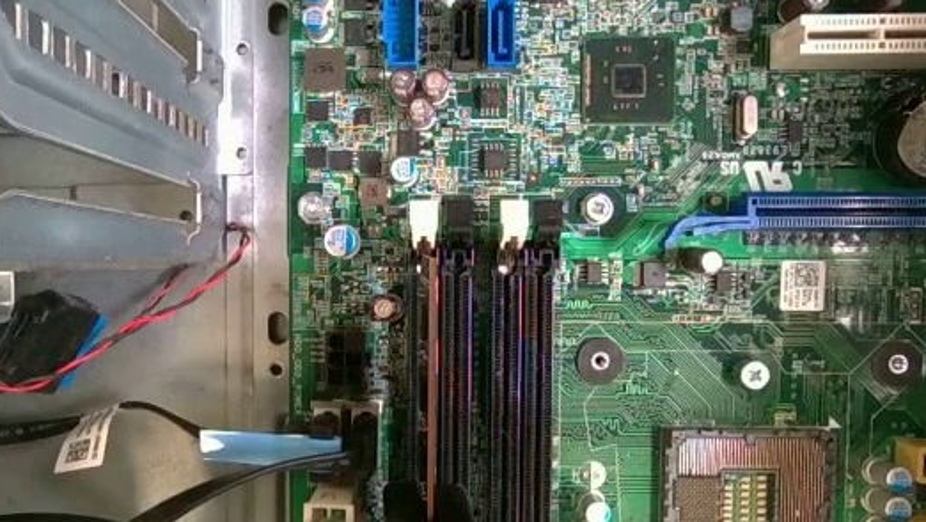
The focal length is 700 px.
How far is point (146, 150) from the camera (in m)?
0.136
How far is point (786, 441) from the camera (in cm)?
17.8
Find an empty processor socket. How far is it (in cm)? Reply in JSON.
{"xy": [747, 498], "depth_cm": 18.0}
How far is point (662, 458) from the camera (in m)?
0.180
